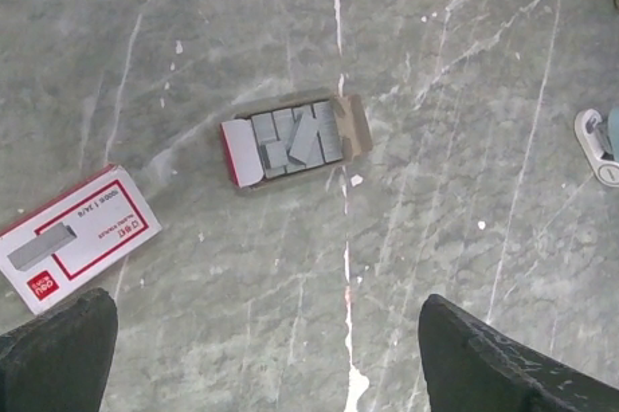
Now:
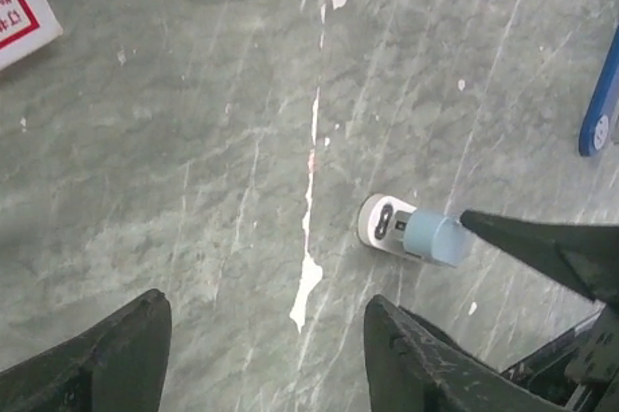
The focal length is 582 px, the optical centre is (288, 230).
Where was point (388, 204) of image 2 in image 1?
hidden
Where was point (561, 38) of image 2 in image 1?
[585, 174]
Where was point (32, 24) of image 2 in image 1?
[145, 226]
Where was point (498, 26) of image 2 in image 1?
[510, 175]
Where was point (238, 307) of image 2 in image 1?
[296, 408]
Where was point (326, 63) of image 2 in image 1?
[352, 223]
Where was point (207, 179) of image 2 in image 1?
[264, 311]
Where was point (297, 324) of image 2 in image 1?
out of view
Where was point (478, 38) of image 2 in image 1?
[491, 187]
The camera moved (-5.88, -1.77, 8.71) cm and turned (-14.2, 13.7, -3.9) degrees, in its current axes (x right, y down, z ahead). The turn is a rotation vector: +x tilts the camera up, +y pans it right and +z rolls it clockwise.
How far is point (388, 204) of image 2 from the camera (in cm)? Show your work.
Match in image 1: hidden, so can't triangulate
Depth ≈ 29.4 cm
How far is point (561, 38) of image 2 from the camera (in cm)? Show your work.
Match in image 1: (585, 174)
Lens distortion: small
With the camera's turn undone = (585, 174) rotated by (14.2, -13.7, 3.9) degrees = (443, 49)
Shift in x = 443 - 561 = -118 px
Pixels from centre = 443 - 288 = 155 px
Depth = (focal length * move right - pixels from centre * move ahead) / shift = (582 * (-5.88) - 155 * 8.71) / (-118) = (-3422.16 - 1350.05) / (-118) = -4772.21 / (-118) = 40.4 cm
